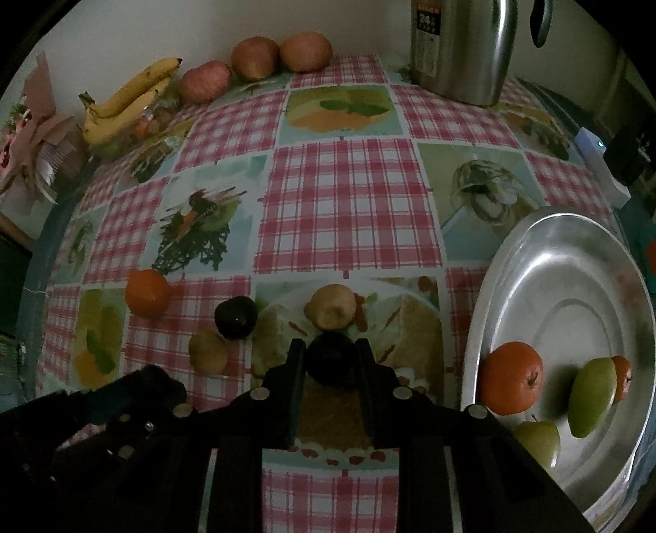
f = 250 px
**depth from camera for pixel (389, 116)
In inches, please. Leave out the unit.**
8.1

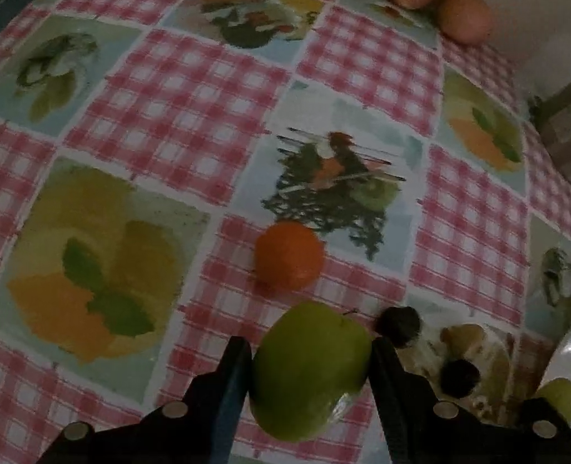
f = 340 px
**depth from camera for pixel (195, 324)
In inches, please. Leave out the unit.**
7.1

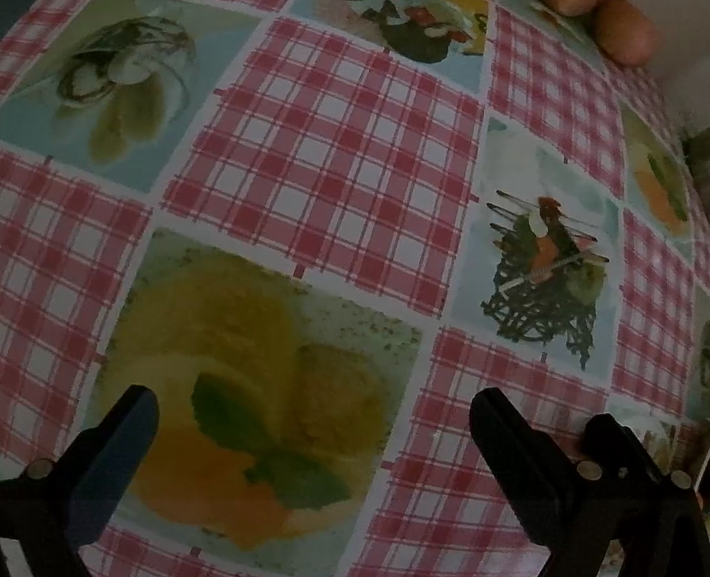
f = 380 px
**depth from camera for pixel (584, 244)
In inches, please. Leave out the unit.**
7.6

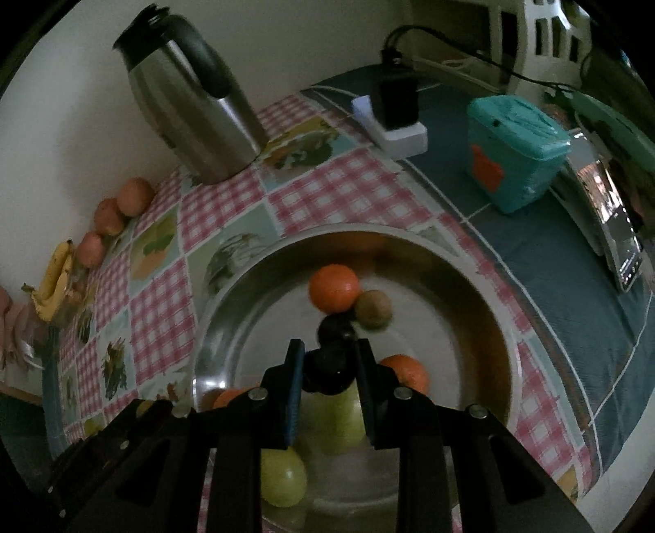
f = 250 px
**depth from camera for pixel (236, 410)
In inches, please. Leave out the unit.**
2.7

